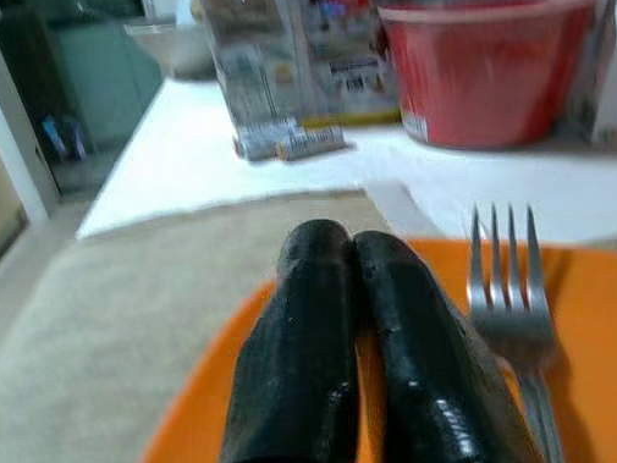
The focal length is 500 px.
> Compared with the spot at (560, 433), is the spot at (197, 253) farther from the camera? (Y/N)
Y
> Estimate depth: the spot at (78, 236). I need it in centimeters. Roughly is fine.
28 centimetres
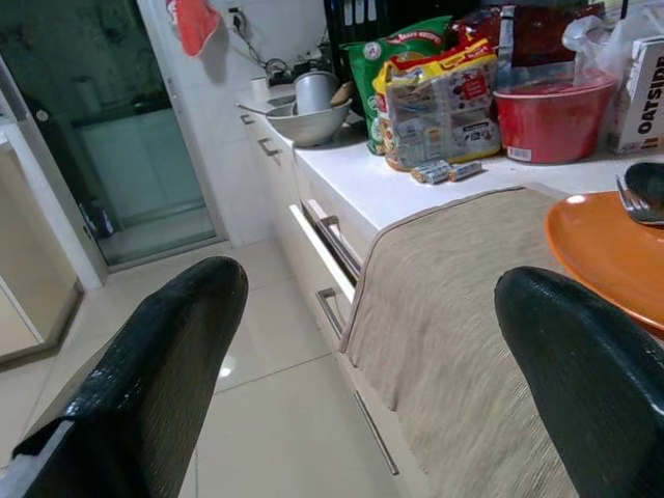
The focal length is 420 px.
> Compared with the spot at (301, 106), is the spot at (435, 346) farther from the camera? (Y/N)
N
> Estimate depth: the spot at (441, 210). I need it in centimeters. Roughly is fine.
44 centimetres
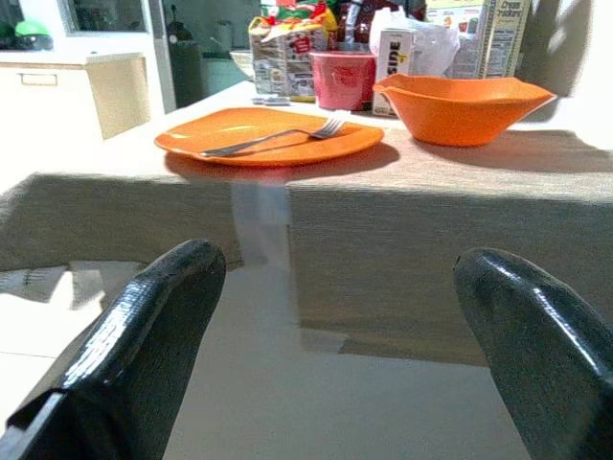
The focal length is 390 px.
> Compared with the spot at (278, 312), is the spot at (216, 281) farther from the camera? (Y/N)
N
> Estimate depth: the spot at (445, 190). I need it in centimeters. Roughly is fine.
30 centimetres
